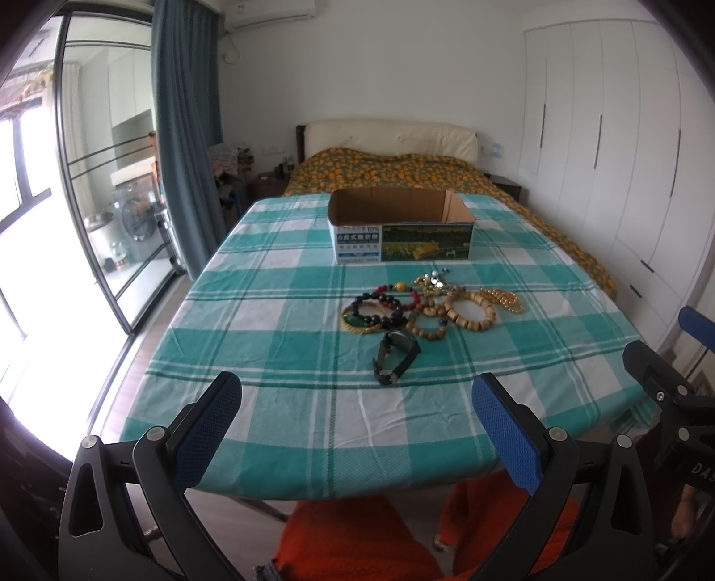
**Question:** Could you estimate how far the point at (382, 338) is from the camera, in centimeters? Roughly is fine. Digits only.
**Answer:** 37

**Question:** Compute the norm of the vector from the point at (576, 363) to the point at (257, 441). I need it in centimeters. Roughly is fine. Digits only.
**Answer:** 44

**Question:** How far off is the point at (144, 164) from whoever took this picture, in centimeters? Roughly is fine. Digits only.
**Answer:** 168

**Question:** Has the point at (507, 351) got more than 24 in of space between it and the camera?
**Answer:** No

